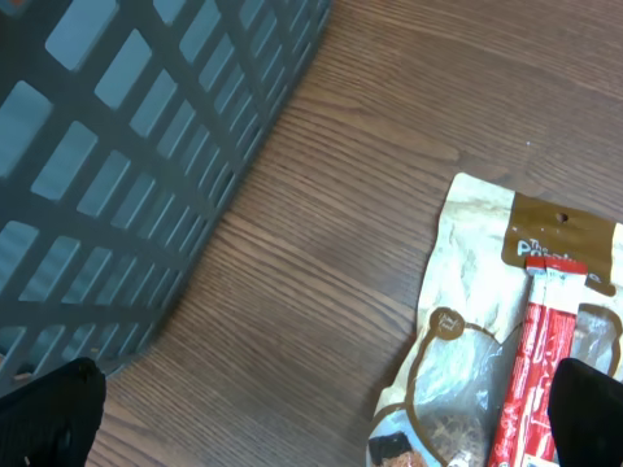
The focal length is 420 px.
### The spot at pixel (x=221, y=48) — depth in cm?
19 centimetres.

### The spot at pixel (x=342, y=305) — depth in cm?
30 centimetres.

### The spot at pixel (x=570, y=432) — depth in cm?
8 centimetres.

### The spot at pixel (x=103, y=186) — depth in cm?
16 centimetres.

### The spot at pixel (x=418, y=336) — depth in cm?
28 centimetres.

### The spot at pixel (x=270, y=375) — depth in cm?
29 centimetres.

### what depth is the spot at pixel (x=92, y=66) at
I need it in cm.
12 centimetres.

### If you stretched a string from the spot at pixel (x=92, y=66) straight to the spot at pixel (x=570, y=432), how long would it be in cm?
15 centimetres.

